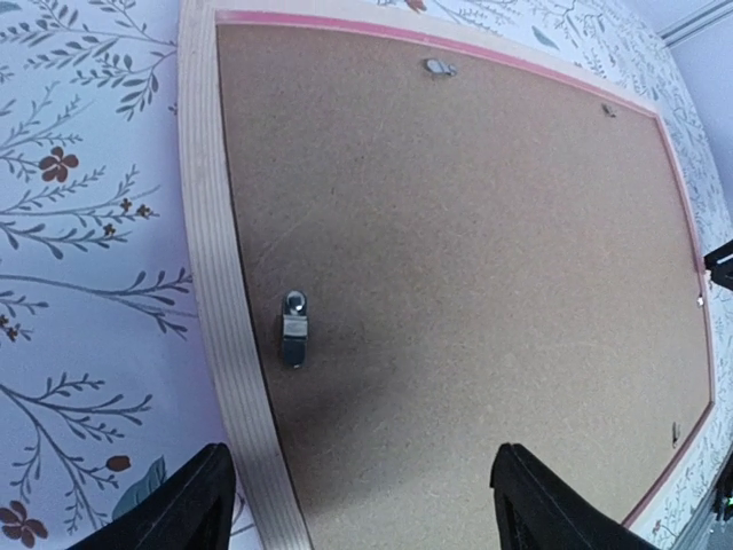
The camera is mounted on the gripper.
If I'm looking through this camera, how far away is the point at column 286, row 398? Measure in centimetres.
11.9
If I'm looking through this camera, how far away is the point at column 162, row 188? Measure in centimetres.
12.1
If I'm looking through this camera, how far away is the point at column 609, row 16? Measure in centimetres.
36.2
